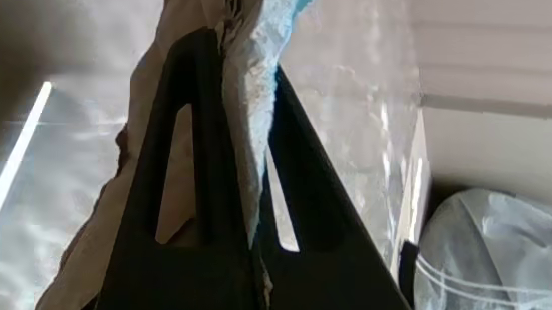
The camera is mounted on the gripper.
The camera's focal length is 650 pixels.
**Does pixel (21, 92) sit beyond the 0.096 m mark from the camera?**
yes

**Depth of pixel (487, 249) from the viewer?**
0.83 m

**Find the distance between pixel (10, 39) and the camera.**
0.18 m

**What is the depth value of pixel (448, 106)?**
0.82 m

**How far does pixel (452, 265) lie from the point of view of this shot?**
0.82 m

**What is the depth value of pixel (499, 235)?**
0.84 m

